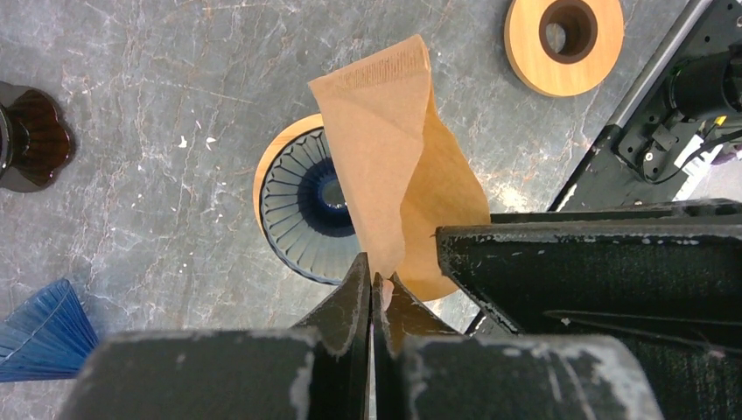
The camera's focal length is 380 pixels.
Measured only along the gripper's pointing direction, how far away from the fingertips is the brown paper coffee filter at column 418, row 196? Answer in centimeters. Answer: 1.1 cm ahead.
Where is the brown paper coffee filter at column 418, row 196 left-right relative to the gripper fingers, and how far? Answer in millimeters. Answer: Looks like 17 mm right.
